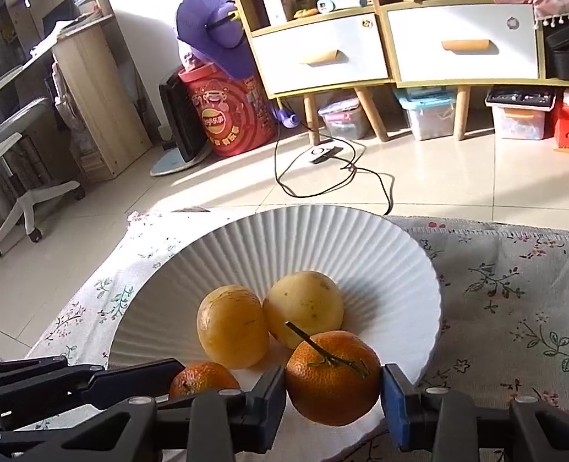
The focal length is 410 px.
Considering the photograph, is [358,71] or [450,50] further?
[358,71]

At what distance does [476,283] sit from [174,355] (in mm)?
201

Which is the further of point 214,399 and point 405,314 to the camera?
point 405,314

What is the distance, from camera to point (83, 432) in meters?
0.069

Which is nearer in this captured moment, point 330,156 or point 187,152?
point 330,156

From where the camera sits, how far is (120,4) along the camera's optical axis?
146.4cm

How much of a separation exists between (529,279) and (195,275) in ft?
0.765

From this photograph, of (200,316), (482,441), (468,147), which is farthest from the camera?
(468,147)

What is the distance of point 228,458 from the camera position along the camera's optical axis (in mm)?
66

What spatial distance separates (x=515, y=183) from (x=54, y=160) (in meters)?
1.899

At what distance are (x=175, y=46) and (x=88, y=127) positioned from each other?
496 millimetres

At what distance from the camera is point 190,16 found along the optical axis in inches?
43.18

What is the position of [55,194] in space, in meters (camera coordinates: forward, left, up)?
(1.686, 1.061, 0.195)

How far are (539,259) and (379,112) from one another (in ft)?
3.262

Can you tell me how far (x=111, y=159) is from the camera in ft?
5.590

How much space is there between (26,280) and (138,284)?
1245 millimetres

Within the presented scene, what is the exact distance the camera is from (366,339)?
21.9 centimetres

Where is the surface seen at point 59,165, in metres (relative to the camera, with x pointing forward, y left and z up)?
(1.768, 1.101, 0.344)

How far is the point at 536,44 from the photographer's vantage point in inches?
29.95

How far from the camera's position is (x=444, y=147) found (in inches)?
41.03

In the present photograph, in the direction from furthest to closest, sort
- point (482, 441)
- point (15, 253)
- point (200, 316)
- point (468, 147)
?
point (15, 253) → point (468, 147) → point (200, 316) → point (482, 441)

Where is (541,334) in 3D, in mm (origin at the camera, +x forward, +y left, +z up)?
(197, -147, -57)

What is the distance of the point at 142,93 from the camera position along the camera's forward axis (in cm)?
178.2
